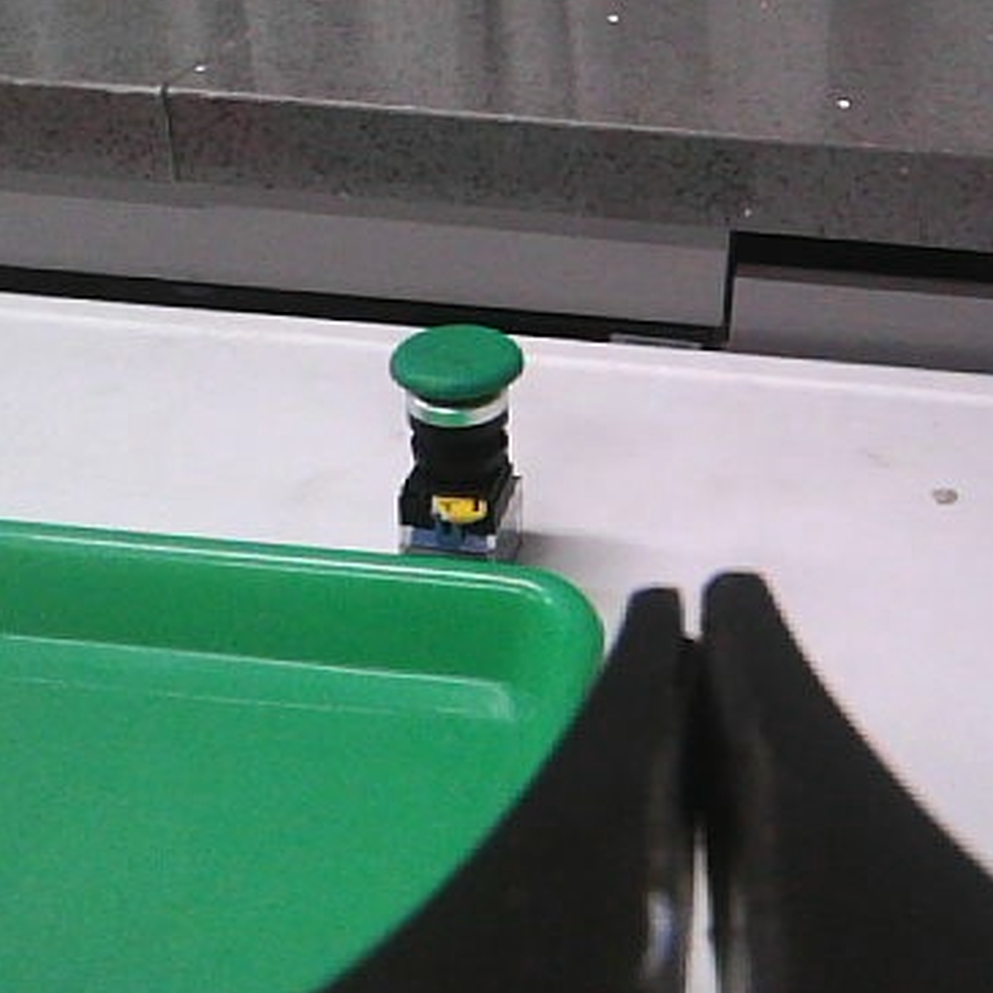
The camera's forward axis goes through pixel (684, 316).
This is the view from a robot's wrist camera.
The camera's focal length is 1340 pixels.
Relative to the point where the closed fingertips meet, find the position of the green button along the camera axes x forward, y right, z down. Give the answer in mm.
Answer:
(265, -70, -19)
